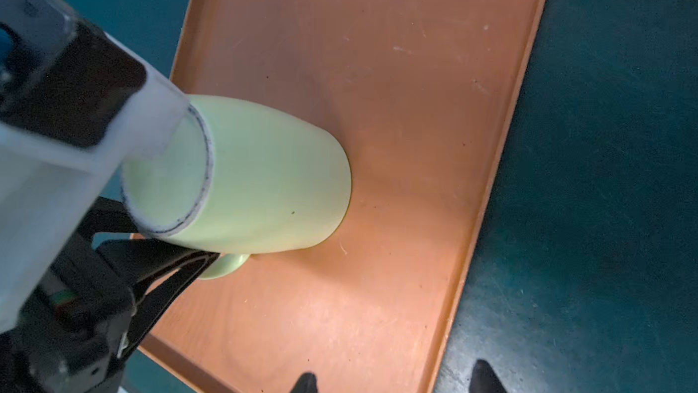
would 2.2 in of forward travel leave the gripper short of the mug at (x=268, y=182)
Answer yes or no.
yes
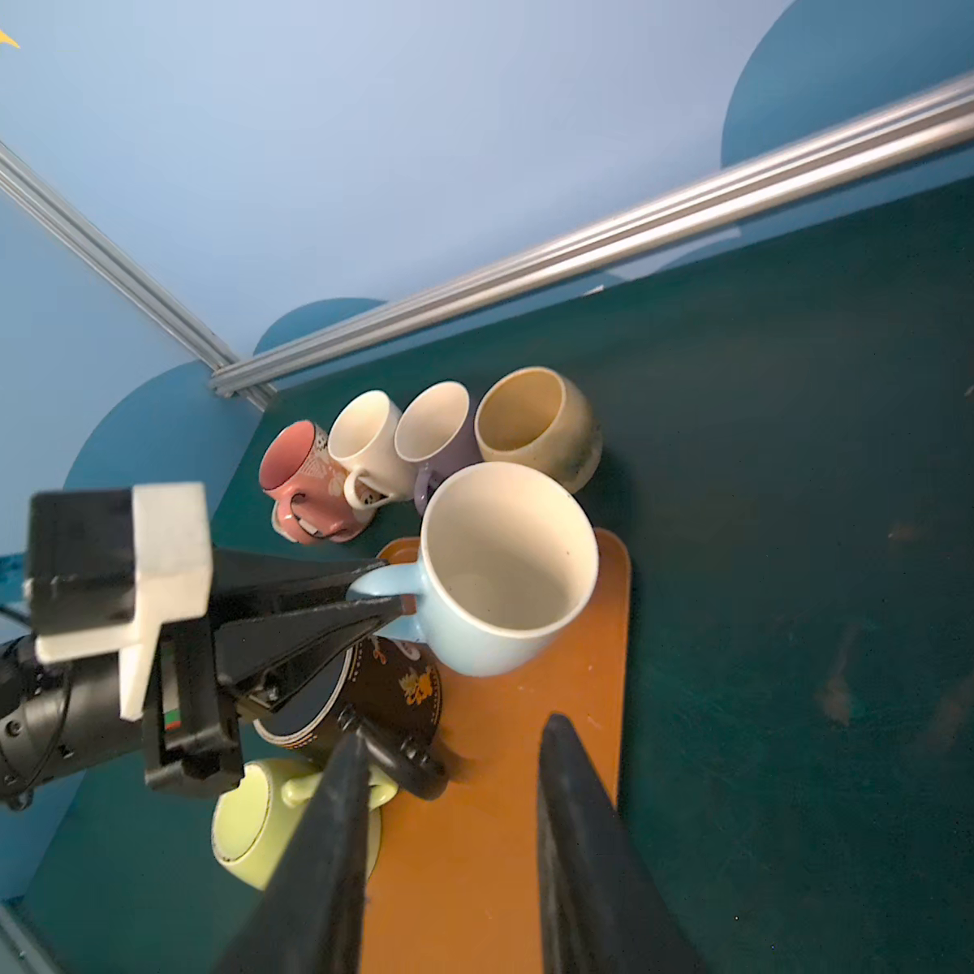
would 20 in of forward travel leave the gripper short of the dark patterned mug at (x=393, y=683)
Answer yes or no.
no
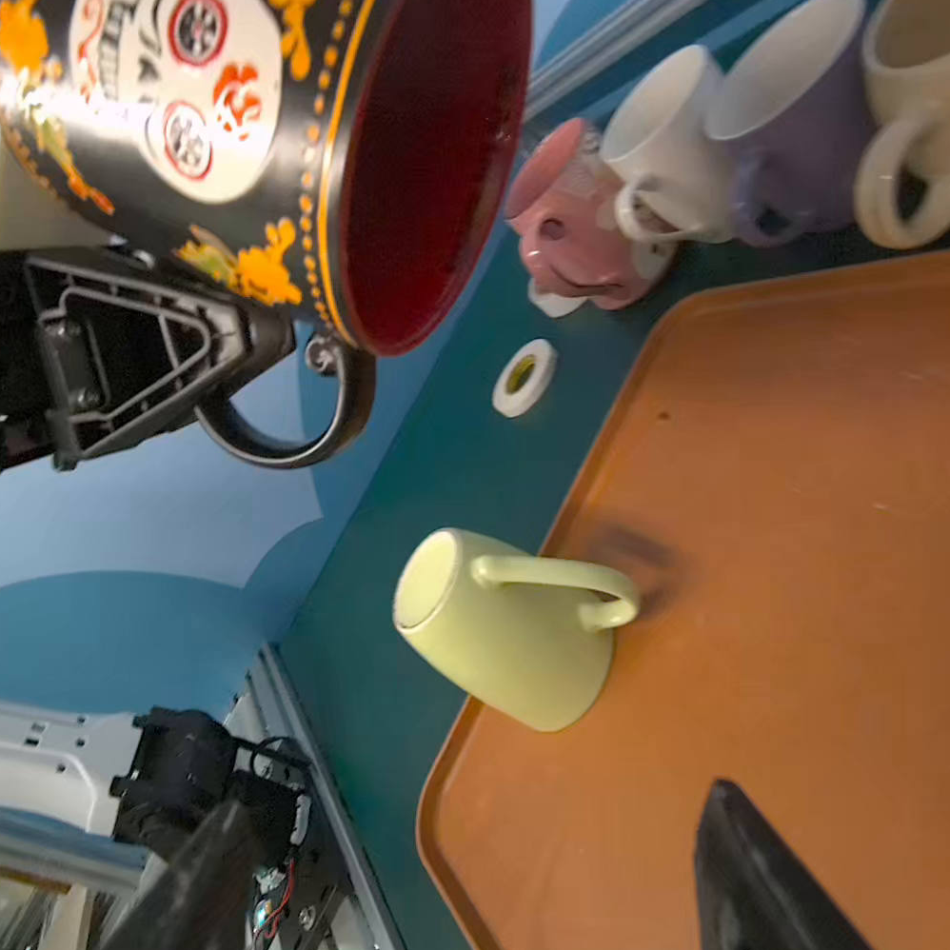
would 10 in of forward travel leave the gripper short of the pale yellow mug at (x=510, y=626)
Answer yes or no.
no
